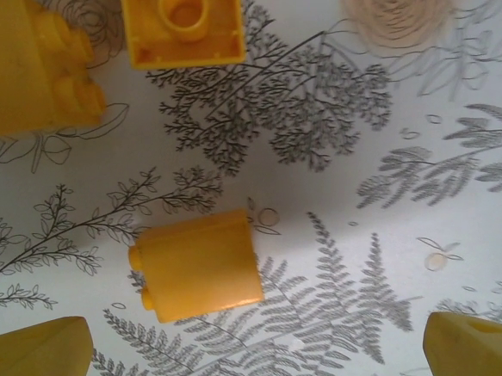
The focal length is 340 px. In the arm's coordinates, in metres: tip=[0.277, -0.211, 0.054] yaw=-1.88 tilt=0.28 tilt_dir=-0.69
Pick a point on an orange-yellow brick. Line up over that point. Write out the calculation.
Orange-yellow brick: pixel (198, 264)
Where the gripper would land: (249, 292)
Gap right in the image ≈ -0.017 m
Gap up in the image ≈ 0.011 m
Image right, in the arm's axes = (cos(yaw), sin(yaw)) = (cos(-1.88), sin(-1.88)) = (-0.304, -0.953)
Image up, in the arm's axes = (-sin(yaw), cos(yaw)) = (0.953, -0.304)
Move = gap right × image right + gap up × image up = -0.017 × (-0.304, -0.953) + 0.011 × (0.953, -0.304) = (0.016, 0.013) m
Target = tip + move = (0.277, -0.211) + (0.016, 0.013) = (0.293, -0.198) m
Distance to move = √(0.016² + 0.013²) = 0.021 m
Lined up before the move (within 0.02 m)? 0.021 ≥ 0.02, so no
